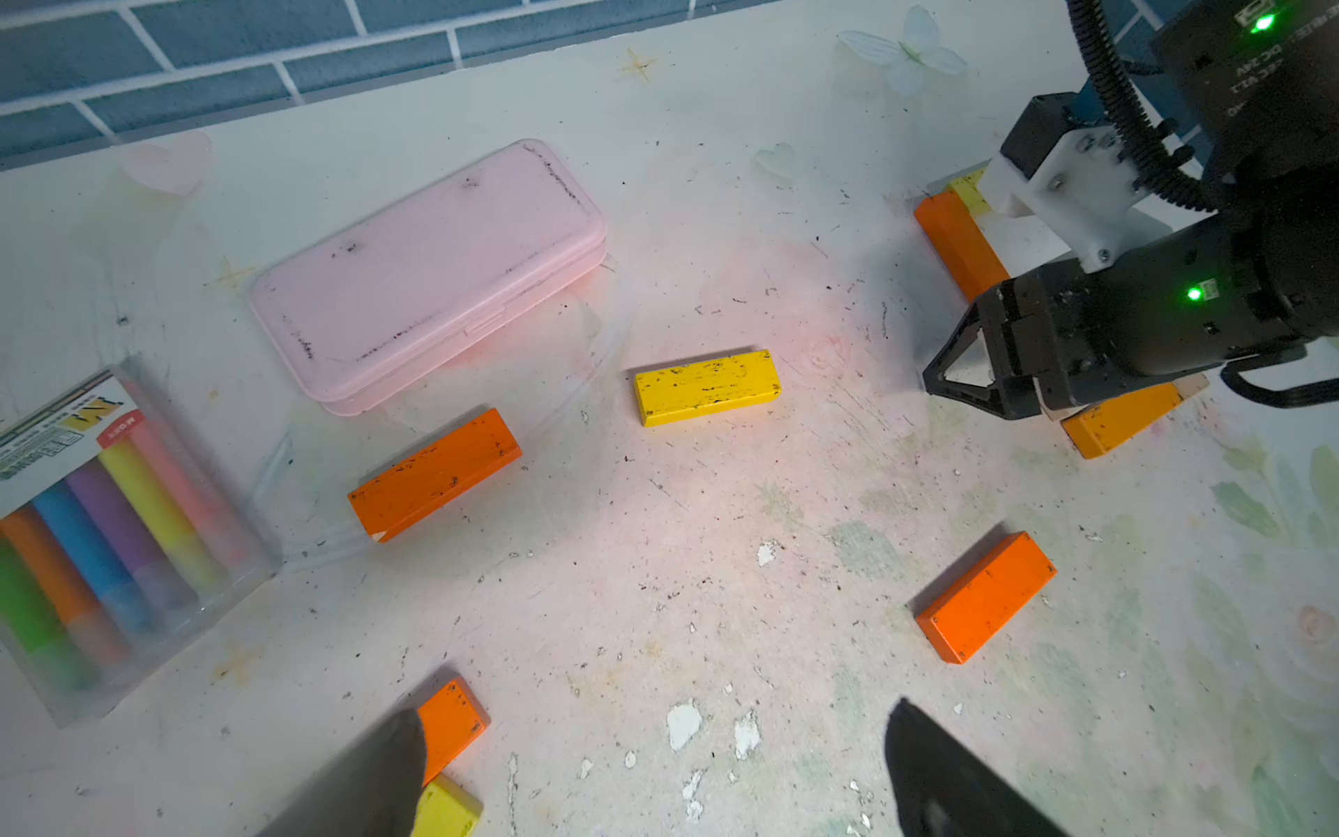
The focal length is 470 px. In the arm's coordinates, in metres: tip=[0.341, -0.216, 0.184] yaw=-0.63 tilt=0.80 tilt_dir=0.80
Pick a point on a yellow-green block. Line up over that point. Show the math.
Yellow-green block: at (718, 385)
Spot straight below the gripper: (612, 650)
Gap right in the image: about 0.062 m
Gap up in the image: about 0.143 m
Image right, in the arm's axes = (cos(yaw), sin(yaw)) = (cos(-0.63), sin(-0.63)) = (0.808, -0.589)
Image up, in the arm's axes = (-sin(yaw), cos(yaw)) = (0.589, 0.808)
Move = gap right * image right + gap up * image up = 0.062 * (0.808, -0.589) + 0.143 * (0.589, 0.808) = (0.134, 0.079) m
Goal = tip + move = (0.341, -0.216) + (0.134, 0.079) = (0.475, -0.137) m
Distance to move = sqrt(0.134^2 + 0.079^2) = 0.156 m
Lined up before moving (within 0.02 m)? 0.156 >= 0.02, so no
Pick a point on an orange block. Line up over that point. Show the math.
Orange block: at (978, 605)
Spot straight below the gripper: (612, 650)
Gap right in the image: about 0.211 m
Gap up in the image: about 0.021 m
Image right, in the arm's axes = (cos(yaw), sin(yaw)) = (cos(-0.63), sin(-0.63)) = (0.808, -0.589)
Image up, in the arm's axes = (-sin(yaw), cos(yaw)) = (0.589, 0.808)
Move = gap right * image right + gap up * image up = 0.211 * (0.808, -0.589) + 0.021 * (0.589, 0.808) = (0.183, -0.107) m
Goal = tip + move = (0.341, -0.216) + (0.183, -0.107) = (0.524, -0.323) m
Distance to move = sqrt(0.183^2 + (-0.107)^2) = 0.212 m
Lined up before moving (within 0.02 m)? 0.212 >= 0.02, so no
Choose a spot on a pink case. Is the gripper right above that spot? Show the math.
Pink case: at (379, 303)
Spot straight below the gripper: (612, 650)
Gap right in the image: about -0.137 m
Gap up in the image: about 0.174 m
Image right, in the arm's axes = (cos(yaw), sin(yaw)) = (cos(-0.63), sin(-0.63)) = (0.808, -0.589)
Image up, in the arm's axes = (-sin(yaw), cos(yaw)) = (0.589, 0.808)
Move = gap right * image right + gap up * image up = -0.137 * (0.808, -0.589) + 0.174 * (0.589, 0.808) = (-0.008, 0.221) m
Goal = tip + move = (0.341, -0.216) + (-0.008, 0.221) = (0.333, 0.005) m
Distance to move = sqrt((-0.008)^2 + 0.221^2) = 0.221 m
Lined up (within 0.02 m)? 0.221 >= 0.02, so no
